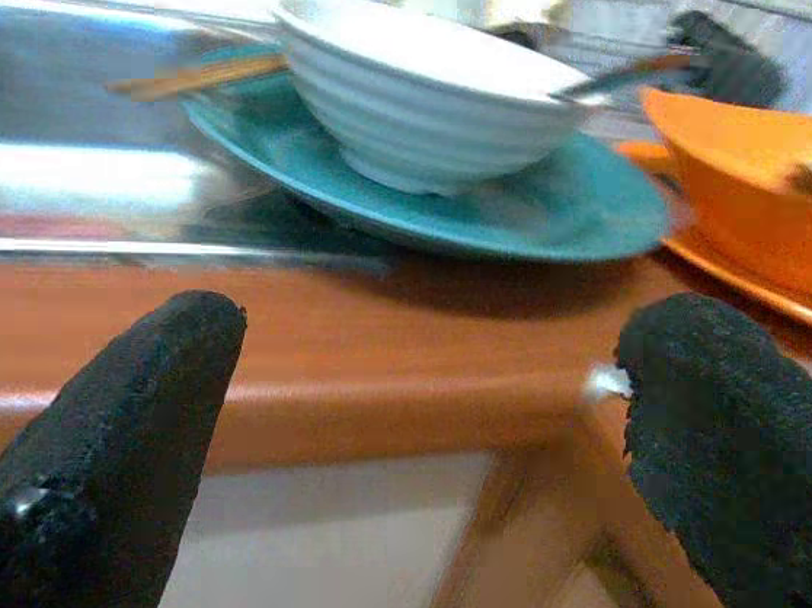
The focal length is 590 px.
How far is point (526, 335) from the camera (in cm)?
22.1
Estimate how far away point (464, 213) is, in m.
0.278
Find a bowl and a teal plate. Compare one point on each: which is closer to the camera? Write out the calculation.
Bowl: pixel (434, 105), depth ≈ 22.0 cm
Teal plate: pixel (582, 207), depth ≈ 28.6 cm
Depths: 22.0 < 28.6
Closer: bowl
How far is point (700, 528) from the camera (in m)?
0.077
